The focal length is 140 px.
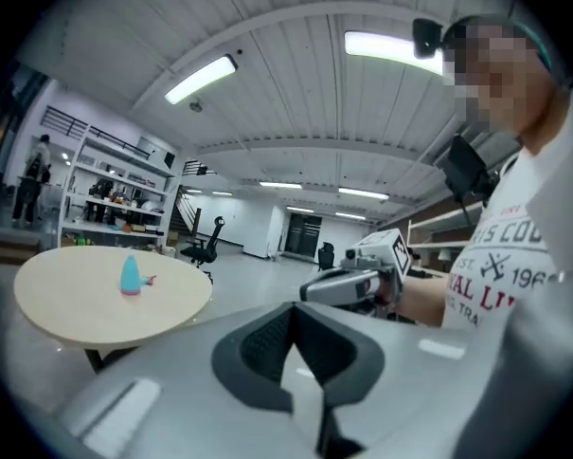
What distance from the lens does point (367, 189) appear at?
366.3cm

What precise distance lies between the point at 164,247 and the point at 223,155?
262.7 cm

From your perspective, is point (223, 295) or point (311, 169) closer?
point (223, 295)

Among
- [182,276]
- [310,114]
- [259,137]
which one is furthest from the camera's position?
[259,137]

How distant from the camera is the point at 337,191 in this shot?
400.3cm

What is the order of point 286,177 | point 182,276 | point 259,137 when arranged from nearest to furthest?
point 182,276 < point 259,137 < point 286,177

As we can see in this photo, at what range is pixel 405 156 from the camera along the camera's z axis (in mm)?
1754

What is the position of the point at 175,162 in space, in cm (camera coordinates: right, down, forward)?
(-260.4, -157.7, 270.6)

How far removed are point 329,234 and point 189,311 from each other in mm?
5652

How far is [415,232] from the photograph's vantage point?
2.58 meters

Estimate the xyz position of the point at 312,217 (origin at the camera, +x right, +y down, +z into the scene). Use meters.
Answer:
(1.052, -0.490, 5.794)

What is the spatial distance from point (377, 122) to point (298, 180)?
2837 mm

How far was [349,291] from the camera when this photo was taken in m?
0.15

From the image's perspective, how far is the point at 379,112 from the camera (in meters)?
1.34

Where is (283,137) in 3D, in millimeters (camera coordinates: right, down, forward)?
(-58, -1699, 2393)

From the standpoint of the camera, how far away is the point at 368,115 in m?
1.45

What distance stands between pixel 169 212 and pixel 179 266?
7.982 feet

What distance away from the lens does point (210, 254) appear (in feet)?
7.23

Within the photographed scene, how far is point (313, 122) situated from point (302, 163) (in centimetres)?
130.9

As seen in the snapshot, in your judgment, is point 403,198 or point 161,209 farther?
point 403,198

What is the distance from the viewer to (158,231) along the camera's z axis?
2238 millimetres

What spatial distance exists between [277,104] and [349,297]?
2.39 meters
